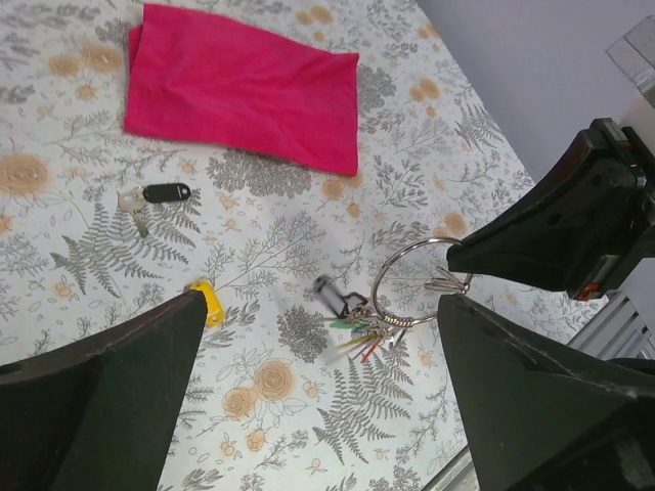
To approach the yellow key near column 215, row 311 from its side facing away from the gripper, should you come in from the right or left, in the camera's view?

left

If the arm reached for the image centre instead of the magenta cloth near column 215, row 79, which way would it need to shift to reach the magenta cloth near column 215, row 79, right or left?

left

Which half of the photo could be discarded by mistake without losing the part of the magenta cloth near column 215, row 79, left or right?

right

